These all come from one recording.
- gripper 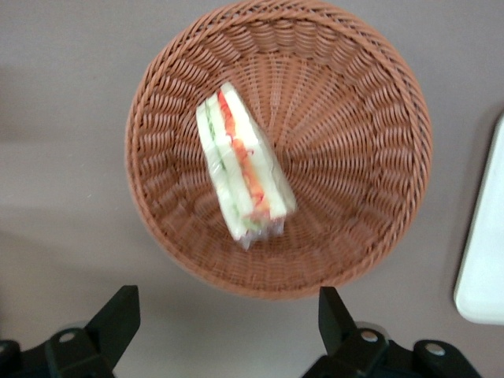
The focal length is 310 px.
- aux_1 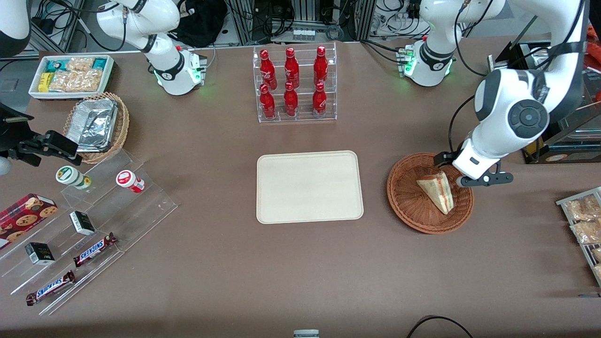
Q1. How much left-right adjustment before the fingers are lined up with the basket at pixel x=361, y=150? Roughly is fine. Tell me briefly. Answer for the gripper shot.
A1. Looks like 13 centimetres right.

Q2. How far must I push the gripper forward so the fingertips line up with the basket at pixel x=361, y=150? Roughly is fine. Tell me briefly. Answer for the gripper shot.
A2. 17 centimetres from the fingertips.

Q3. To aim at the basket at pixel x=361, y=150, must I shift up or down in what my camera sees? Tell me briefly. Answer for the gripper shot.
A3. Up, as the camera sees it.

